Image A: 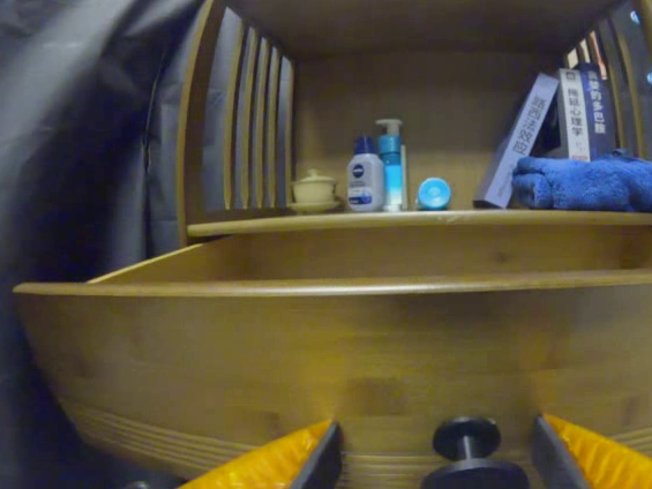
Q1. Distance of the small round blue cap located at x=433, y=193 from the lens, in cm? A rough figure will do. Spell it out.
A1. thirty-five centimetres

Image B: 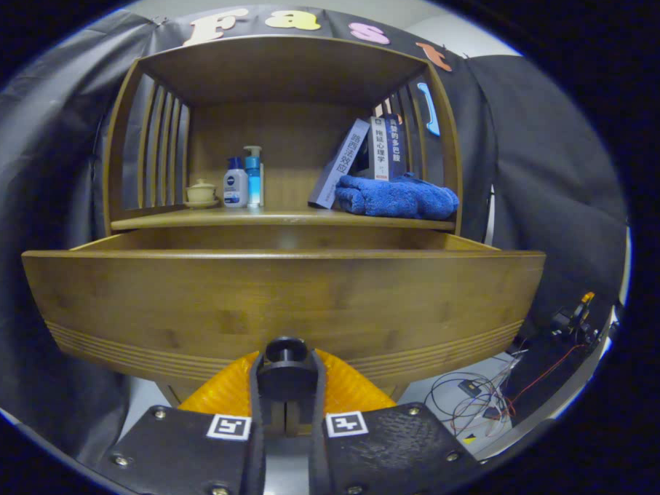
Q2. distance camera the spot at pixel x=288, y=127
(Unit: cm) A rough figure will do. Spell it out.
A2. fifty-seven centimetres

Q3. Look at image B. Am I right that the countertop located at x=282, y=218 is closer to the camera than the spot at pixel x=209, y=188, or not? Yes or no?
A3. yes

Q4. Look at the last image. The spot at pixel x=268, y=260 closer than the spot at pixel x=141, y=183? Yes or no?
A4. yes

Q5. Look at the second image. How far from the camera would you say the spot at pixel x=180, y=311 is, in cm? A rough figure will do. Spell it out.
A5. twelve centimetres

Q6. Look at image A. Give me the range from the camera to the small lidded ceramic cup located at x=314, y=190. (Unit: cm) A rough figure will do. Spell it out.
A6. sixty-one centimetres

